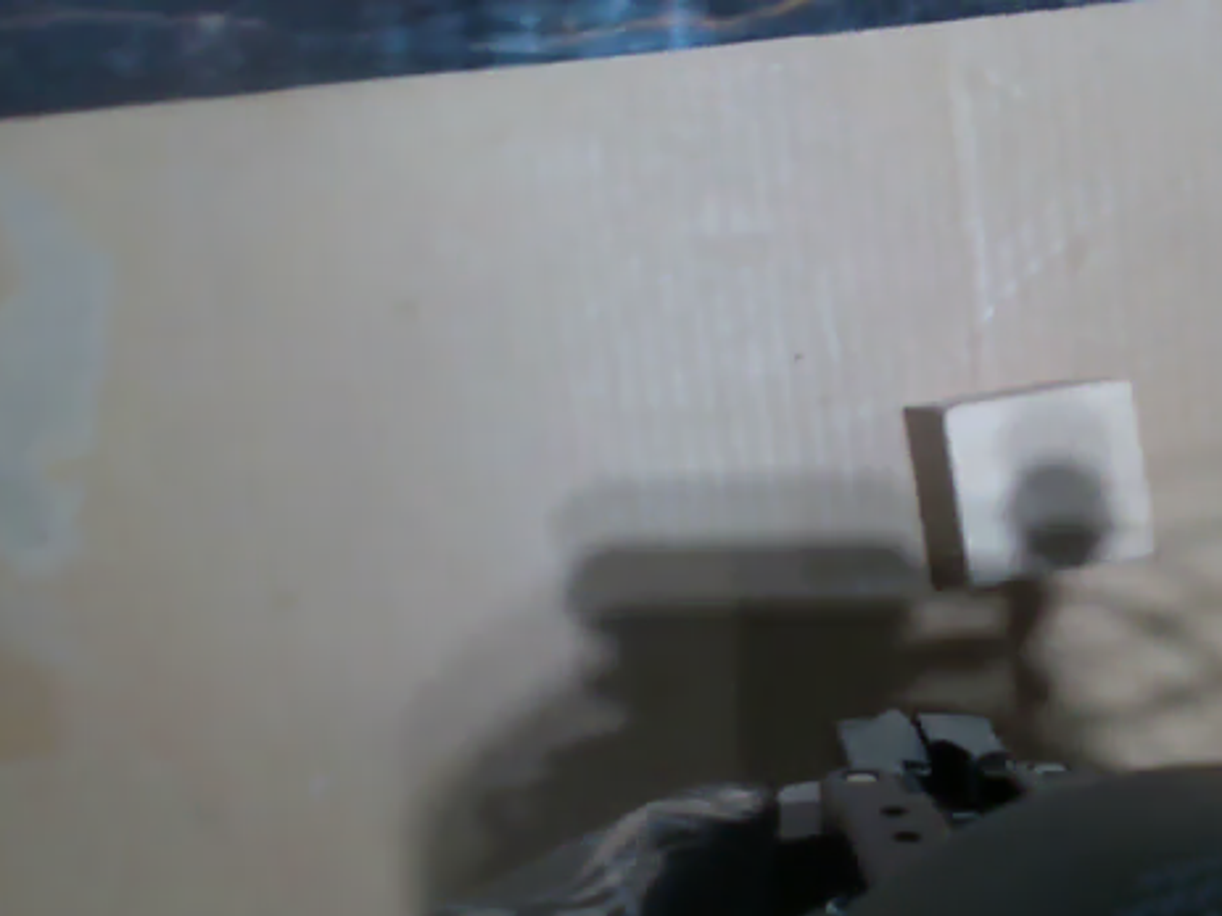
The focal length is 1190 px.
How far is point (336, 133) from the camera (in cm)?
34.5
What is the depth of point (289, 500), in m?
0.35
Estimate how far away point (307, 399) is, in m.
0.35
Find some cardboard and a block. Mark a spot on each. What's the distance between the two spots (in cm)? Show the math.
Cardboard: at (328, 360), depth ~ 35.0 cm
Block: at (1025, 458), depth ~ 33.5 cm
Gap in the image plane ~ 20.2 cm
Depth gap = 35.0 - 33.5 = 1.5 cm
Distance = sqrt(gap in the image plane**2 + depth gap**2) = sqrt(20.2**2 + 1.5**2) = 20.3 cm
